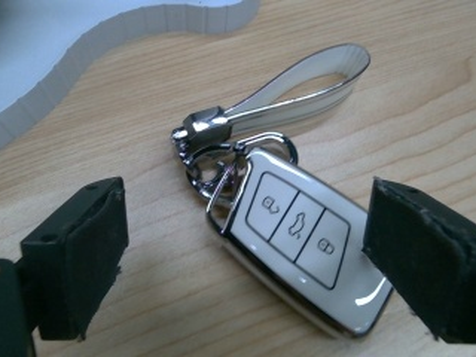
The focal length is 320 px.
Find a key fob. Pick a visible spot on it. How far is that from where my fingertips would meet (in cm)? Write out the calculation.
Where the fingertips would meet: at (243, 200), depth ~ 11.4 cm
Key fob: at (302, 238), depth ~ 10.4 cm
Forward = object depth - fingertip depth = 10.4 - 11.4 = -1.0 cm
Right of the fingertips ~ 1.8 cm
Down from the fingertips ~ 1.2 cm
Straight-line distance = sqrt(forward**2 + right**2 + down**2) = sqrt((-1.0)**2 + 1.8**2 + 1.2**2) = 2.4 cm
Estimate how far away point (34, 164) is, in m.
0.127
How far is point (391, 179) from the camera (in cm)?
13.6
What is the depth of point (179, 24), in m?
0.162
